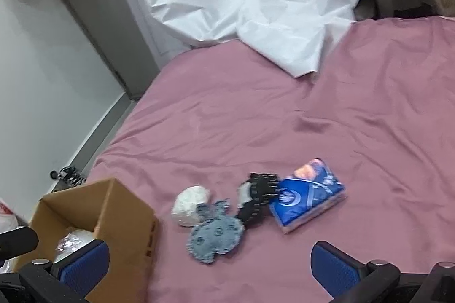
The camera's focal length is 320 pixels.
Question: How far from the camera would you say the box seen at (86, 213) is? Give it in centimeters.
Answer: It's 40.6 cm away.

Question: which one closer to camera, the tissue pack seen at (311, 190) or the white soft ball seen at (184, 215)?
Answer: The tissue pack is closest.

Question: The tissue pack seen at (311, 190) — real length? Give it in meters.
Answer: Roughly 0.072 m.

